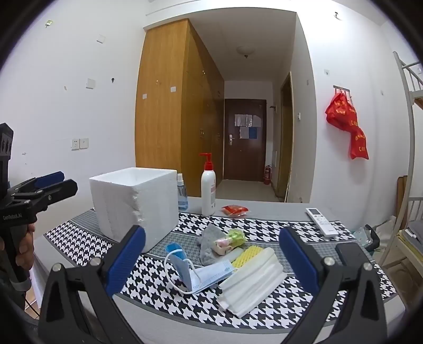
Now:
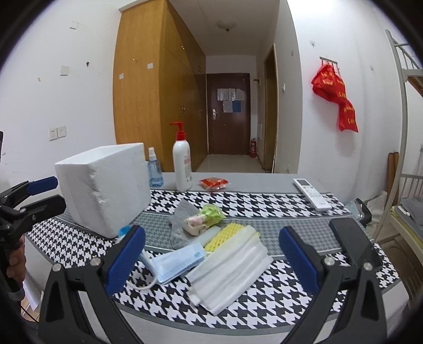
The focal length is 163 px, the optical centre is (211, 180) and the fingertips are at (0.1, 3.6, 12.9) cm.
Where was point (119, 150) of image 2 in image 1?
[158, 176]
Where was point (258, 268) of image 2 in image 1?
[275, 282]
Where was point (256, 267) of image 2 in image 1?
[273, 281]
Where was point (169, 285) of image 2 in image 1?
[200, 294]
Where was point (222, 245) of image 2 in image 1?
[247, 263]
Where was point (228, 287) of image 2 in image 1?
[251, 295]
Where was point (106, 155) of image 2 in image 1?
[148, 180]
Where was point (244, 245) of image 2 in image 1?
[265, 263]
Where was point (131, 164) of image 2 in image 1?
[166, 189]
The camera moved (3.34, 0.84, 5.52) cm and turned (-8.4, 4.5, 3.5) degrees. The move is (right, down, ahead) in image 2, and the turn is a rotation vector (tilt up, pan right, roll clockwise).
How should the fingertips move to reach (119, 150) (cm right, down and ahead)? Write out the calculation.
Same point in image 1: (158, 176)
Lens distortion: too large to triangulate
Estimated depth ~ 28.6 cm
Right of the camera ~ -18.6 cm
Down from the camera ~ -6.0 cm
From the fingertips = (right, down, depth) - fingertips = (-18.6, -6.0, 28.6) - (0.1, 3.6, 12.9) = (-18.7, -9.6, 15.7) cm
Would the fingertips close on that exact spot? no
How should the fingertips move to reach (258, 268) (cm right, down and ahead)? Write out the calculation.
Same point in image 1: (275, 282)
Lens distortion: too large to triangulate
Estimated depth ~ 19.7 cm
Right of the camera ~ 6.5 cm
Down from the camera ~ 12.4 cm
From the fingertips = (right, down, depth) - fingertips = (6.5, 12.4, 19.7) - (0.1, 3.6, 12.9) = (6.4, 8.8, 6.8) cm
Would the fingertips close on that exact spot? no
